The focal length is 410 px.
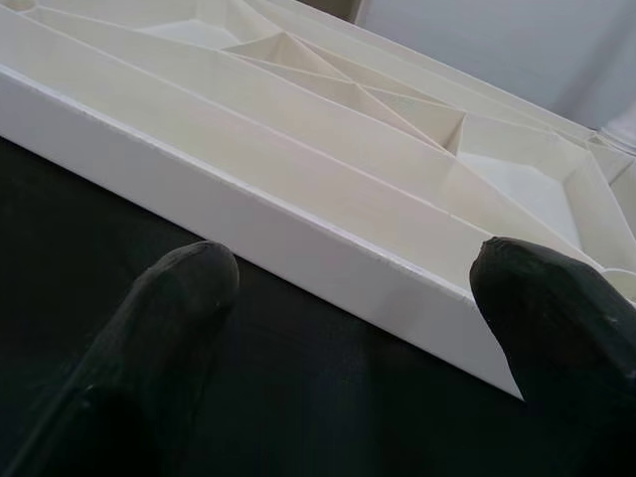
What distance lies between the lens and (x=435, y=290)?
0.12 meters

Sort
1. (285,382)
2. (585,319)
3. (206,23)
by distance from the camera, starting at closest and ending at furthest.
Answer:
(585,319) < (285,382) < (206,23)

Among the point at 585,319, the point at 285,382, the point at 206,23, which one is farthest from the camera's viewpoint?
the point at 206,23

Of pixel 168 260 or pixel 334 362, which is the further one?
pixel 334 362

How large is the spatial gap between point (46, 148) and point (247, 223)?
8.5 centimetres

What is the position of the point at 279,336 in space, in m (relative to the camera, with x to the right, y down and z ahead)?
(-0.013, 0.032, 0.135)

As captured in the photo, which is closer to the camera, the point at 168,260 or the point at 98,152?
the point at 168,260

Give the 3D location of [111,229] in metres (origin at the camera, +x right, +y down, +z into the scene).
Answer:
(-0.071, -0.003, 0.141)

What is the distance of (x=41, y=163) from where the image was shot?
15.8 cm

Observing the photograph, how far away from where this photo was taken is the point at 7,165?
0.15 meters

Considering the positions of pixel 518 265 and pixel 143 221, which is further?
pixel 143 221

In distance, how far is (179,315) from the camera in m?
0.07

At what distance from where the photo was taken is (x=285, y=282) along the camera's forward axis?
145 mm

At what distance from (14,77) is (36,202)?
0.04m

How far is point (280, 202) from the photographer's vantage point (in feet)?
0.42

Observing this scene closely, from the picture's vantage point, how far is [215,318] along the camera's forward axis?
0.283 ft

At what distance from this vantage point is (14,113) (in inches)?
5.70

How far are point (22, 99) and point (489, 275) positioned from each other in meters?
0.16

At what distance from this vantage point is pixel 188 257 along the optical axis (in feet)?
0.27

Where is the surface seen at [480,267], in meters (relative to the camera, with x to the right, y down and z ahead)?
(0.038, 0.007, 0.095)

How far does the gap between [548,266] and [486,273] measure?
0.063ft

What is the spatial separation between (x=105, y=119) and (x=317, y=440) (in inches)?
4.73

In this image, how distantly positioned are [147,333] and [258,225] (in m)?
0.07
